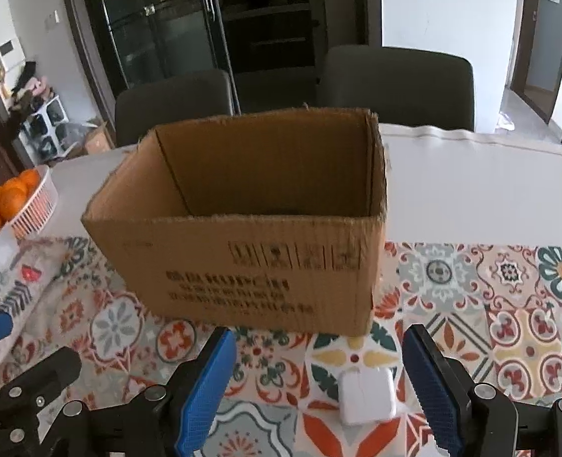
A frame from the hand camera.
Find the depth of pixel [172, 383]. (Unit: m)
Roughly 0.080 m.

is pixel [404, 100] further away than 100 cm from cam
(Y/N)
N

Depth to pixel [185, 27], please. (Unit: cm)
Roughly 125.9 cm from the viewpoint.

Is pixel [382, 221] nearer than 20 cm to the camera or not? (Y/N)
Y

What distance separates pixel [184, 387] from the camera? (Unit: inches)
It's roughly 3.1 in from the lens.

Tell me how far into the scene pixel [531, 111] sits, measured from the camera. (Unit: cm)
212.2 cm or so.

